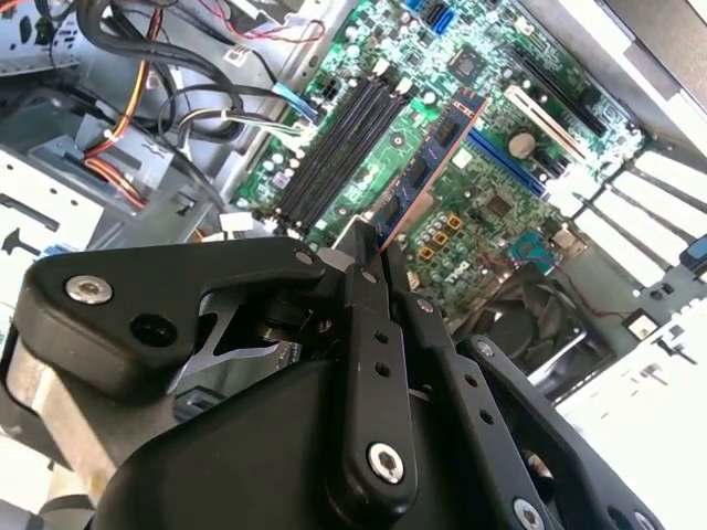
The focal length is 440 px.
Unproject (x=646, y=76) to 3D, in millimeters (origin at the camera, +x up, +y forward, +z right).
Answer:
(80, 183, 125)

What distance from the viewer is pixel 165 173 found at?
345mm

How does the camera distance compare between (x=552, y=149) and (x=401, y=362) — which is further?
(x=552, y=149)

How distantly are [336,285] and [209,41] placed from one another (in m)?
0.284

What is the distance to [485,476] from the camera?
6.8 centimetres

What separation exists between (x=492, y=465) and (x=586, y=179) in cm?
35.5

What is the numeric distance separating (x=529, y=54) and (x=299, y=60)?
0.552 feet

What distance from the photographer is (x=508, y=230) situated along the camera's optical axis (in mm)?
386

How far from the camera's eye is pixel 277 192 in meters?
0.365

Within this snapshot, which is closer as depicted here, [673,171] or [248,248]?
[248,248]

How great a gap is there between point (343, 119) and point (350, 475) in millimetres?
304

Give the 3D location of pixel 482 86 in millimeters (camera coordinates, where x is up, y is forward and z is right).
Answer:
(133, 327, 98)

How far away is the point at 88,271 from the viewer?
0.239ft

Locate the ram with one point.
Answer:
[431, 167]

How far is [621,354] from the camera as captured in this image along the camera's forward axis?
0.260 metres

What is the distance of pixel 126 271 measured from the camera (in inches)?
3.03

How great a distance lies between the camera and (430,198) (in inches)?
14.43

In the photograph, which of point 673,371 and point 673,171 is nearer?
point 673,171
